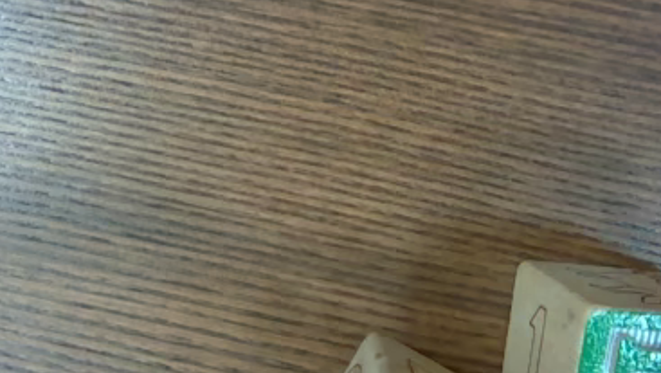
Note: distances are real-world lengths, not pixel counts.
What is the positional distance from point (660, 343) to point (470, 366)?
39 millimetres

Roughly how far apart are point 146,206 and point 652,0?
0.336 feet

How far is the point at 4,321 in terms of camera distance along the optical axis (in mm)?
116

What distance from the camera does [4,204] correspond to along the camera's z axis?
11.4 centimetres

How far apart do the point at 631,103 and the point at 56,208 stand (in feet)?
0.371

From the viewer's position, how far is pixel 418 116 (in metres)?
0.114

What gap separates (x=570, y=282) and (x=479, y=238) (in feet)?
0.066

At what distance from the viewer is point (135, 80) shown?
0.366 feet

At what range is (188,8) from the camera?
0.362 feet

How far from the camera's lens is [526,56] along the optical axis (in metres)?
0.113

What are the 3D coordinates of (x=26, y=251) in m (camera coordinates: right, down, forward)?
(-0.063, 0.013, 0.115)

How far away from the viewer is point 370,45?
112 mm

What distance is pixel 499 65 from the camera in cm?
11.3

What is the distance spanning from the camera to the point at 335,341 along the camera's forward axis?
0.118 meters

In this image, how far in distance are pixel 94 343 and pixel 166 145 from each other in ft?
0.146

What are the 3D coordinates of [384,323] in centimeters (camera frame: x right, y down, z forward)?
(1.1, 2.7, 11.8)

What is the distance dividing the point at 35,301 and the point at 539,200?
0.339 feet

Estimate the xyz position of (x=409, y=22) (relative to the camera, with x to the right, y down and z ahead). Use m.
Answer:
(0.015, -0.031, 0.112)
